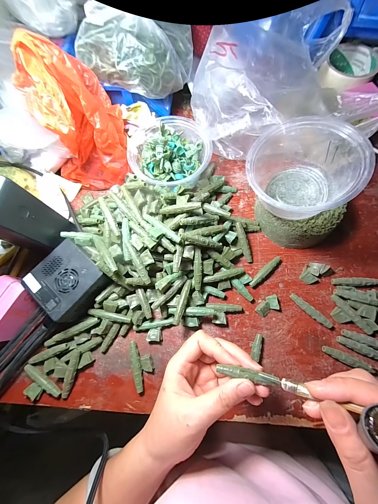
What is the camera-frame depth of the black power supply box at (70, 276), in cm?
24.7
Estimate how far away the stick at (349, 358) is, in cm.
23.5
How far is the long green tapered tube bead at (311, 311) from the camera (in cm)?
25.3
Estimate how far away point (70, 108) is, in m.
0.22
